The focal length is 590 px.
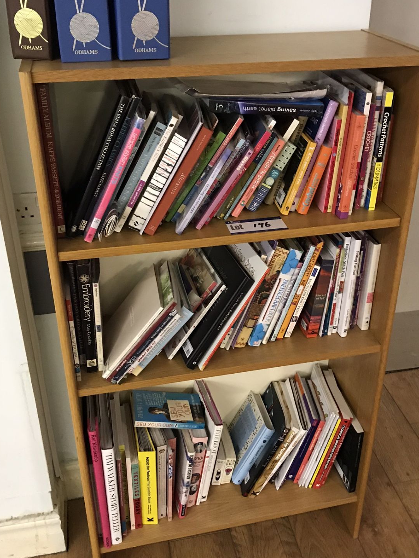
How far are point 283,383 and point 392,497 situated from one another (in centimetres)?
57

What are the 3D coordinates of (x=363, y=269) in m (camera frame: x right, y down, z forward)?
(0.39, -0.02, 1.48)

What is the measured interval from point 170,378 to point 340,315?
1.53ft

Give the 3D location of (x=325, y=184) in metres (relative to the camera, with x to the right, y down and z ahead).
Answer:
(0.27, -0.21, 1.33)

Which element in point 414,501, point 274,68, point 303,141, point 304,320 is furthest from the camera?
point 414,501

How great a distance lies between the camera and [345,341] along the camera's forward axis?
1.53 meters

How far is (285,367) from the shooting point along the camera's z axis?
1.77 metres

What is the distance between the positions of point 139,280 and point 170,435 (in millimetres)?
425

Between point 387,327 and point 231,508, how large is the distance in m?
0.70

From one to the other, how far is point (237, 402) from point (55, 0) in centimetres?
122

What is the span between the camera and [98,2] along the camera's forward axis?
3.43 ft

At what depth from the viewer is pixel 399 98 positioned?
130cm

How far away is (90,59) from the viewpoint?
1091mm

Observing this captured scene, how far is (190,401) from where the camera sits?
66.5 inches

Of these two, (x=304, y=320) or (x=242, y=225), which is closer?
(x=242, y=225)

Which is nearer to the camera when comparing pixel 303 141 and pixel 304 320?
pixel 303 141

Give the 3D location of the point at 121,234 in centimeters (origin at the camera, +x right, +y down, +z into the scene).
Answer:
(-19, -10, 128)

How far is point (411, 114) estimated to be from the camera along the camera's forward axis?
125cm

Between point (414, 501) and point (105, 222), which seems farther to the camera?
point (414, 501)

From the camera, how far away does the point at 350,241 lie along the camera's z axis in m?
1.42

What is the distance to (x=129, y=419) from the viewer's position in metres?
1.69

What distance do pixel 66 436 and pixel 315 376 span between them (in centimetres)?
78

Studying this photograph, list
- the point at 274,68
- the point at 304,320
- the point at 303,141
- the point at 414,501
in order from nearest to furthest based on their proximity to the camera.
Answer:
the point at 274,68 → the point at 303,141 → the point at 304,320 → the point at 414,501
